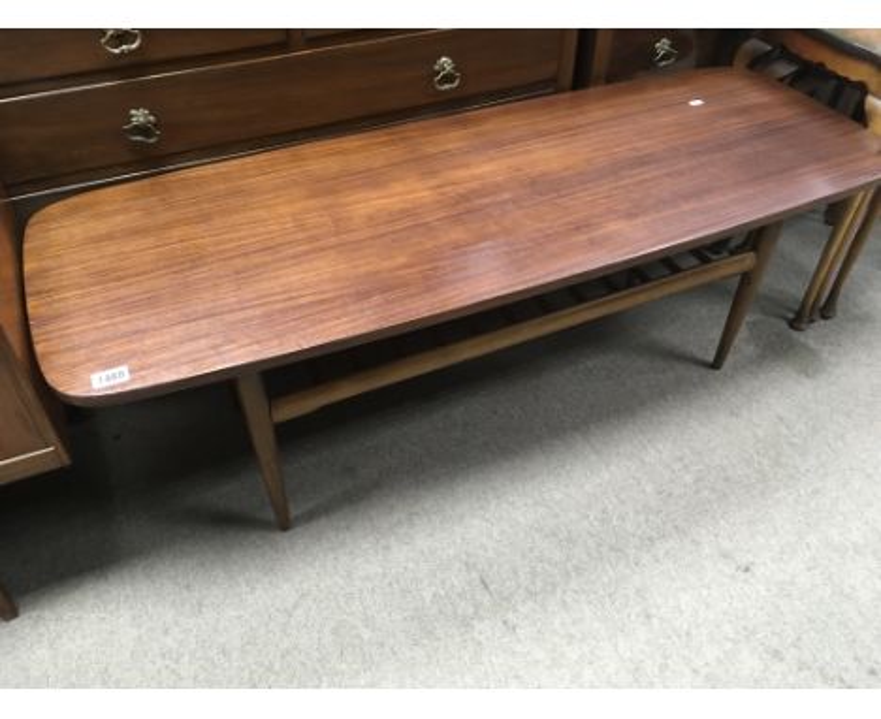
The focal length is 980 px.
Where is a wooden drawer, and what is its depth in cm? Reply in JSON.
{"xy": [657, 51], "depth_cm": 250.8}
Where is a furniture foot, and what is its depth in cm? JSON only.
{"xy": [264, 443], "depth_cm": 196.9}
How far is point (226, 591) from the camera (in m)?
2.072
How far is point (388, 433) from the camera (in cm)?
236.6
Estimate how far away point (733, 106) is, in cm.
230.7
